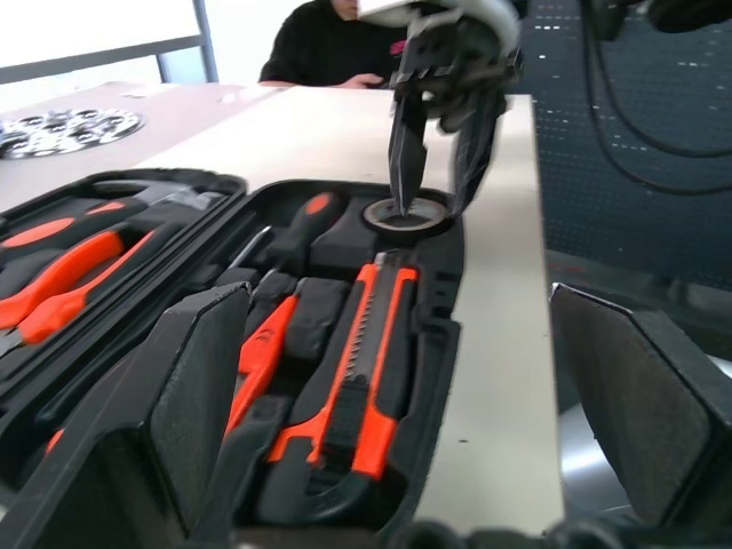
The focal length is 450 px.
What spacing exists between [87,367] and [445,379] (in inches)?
5.39

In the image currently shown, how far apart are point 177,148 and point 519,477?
0.47 metres

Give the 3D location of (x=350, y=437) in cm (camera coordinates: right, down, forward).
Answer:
(-0.5, 5.3, 14.9)

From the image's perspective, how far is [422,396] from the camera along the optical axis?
15.9 cm

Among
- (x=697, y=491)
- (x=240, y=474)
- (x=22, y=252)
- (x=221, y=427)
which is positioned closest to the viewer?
(x=697, y=491)

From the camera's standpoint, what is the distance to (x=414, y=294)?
0.22 meters

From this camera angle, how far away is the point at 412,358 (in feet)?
0.59

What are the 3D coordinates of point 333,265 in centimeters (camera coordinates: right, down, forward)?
(-1.7, -0.6, 24.5)

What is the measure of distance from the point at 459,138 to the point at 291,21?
109.6cm

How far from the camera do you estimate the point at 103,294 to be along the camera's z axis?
205mm

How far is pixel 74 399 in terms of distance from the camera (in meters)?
0.17

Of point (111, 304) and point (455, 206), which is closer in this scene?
point (111, 304)

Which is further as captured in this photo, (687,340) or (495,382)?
(495,382)

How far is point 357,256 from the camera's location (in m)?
0.25

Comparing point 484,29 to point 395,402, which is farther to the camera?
point 484,29

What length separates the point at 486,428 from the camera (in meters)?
0.17

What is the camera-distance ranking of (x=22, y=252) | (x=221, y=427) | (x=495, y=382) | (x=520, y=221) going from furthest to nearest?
(x=520, y=221) > (x=22, y=252) > (x=495, y=382) > (x=221, y=427)

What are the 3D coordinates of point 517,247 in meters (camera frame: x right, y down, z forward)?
(0.097, -0.019, 0.287)

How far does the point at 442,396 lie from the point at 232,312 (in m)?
0.09

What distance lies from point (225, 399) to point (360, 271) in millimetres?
151

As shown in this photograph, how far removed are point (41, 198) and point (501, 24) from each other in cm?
30.3

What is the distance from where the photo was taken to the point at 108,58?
3.240 feet

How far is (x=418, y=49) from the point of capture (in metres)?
0.24
